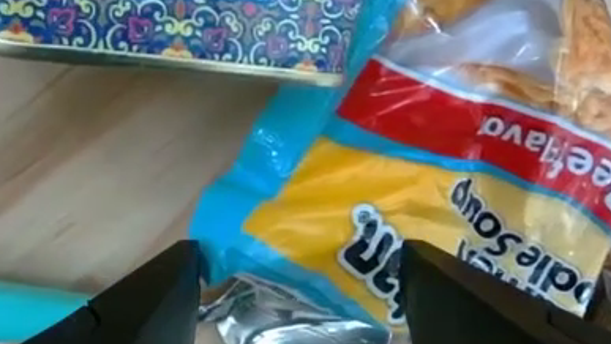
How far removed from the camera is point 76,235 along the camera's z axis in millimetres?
129

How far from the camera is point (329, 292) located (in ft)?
0.359

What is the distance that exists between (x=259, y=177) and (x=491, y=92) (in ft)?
0.169

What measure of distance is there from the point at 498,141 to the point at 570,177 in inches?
0.79

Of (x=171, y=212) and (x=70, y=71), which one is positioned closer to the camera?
(x=70, y=71)

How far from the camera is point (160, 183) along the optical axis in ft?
0.441

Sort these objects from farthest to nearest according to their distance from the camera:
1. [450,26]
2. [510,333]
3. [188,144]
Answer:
[188,144]
[450,26]
[510,333]

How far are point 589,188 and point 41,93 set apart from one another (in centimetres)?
12.6

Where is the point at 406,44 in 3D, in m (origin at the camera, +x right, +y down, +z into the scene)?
(0.020, -0.026, 0.106)

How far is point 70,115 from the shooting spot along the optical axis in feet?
0.381

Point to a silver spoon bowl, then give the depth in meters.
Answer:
[291, 340], 0.148 meters

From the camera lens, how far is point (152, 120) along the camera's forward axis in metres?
0.126

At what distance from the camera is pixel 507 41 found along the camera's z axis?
11.0cm

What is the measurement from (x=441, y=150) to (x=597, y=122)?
0.125 feet

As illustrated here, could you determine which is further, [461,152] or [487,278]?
[461,152]

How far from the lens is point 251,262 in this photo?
10.1cm

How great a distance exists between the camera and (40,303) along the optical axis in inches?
4.80

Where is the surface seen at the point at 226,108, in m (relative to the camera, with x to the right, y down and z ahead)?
(-0.021, -0.017, 0.134)
